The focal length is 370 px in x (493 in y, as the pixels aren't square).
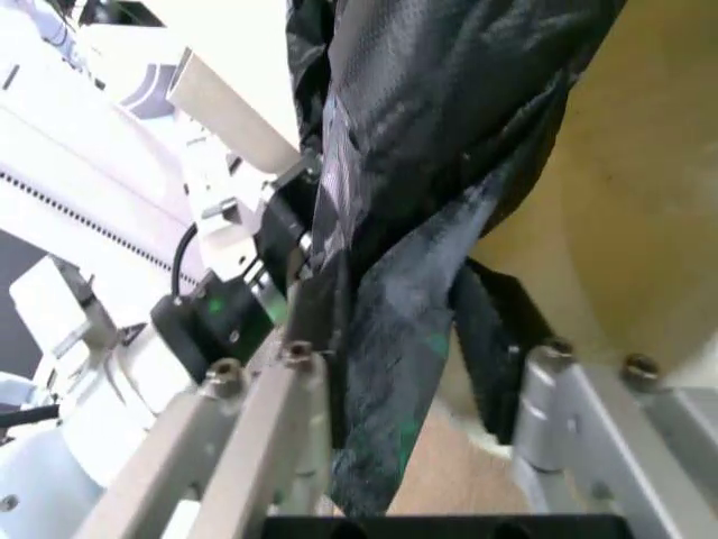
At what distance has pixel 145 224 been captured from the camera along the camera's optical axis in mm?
1133

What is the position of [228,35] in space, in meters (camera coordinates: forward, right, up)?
(0.606, -0.209, 0.296)

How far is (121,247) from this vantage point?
109.5 centimetres

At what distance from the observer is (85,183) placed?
1.029 meters

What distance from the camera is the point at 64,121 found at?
1003mm

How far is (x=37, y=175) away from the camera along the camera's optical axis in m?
0.945

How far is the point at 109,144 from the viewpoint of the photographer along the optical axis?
1084 mm

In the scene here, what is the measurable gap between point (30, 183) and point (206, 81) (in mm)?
490

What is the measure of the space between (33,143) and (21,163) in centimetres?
5.1

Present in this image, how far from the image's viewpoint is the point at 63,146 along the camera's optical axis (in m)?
0.997

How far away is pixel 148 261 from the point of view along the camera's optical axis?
3.806 feet

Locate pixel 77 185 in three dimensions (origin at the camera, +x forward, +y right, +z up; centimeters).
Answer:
(101.4, -77.3, 18.0)

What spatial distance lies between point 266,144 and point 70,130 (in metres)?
0.538

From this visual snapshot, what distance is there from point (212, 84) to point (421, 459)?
85.4 cm

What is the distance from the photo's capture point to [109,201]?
1.068m

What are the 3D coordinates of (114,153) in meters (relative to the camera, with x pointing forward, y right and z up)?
(1.095, -0.723, 0.269)
